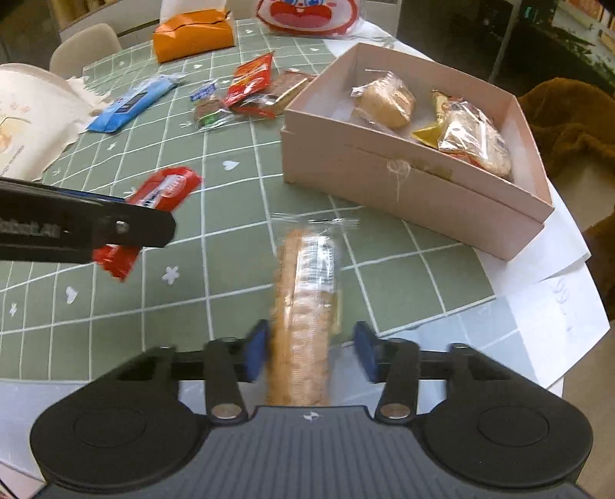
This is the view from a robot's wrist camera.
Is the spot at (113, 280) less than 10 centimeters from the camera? no
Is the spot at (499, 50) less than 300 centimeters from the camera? yes
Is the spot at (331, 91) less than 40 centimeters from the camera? yes
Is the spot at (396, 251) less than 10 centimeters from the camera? no
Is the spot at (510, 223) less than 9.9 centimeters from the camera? no
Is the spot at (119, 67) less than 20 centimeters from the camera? no
